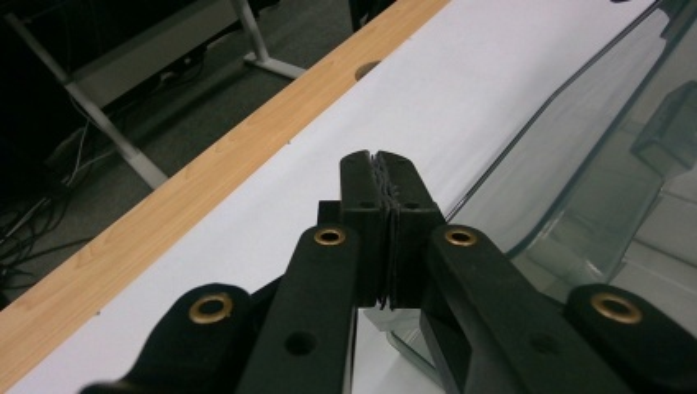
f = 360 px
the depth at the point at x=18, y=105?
51.3 in.
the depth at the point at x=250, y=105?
61.9 in.
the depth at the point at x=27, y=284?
45.5 in.
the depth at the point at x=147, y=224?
13.0 in.
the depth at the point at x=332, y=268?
2.7 in.
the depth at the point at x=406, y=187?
3.8 in.
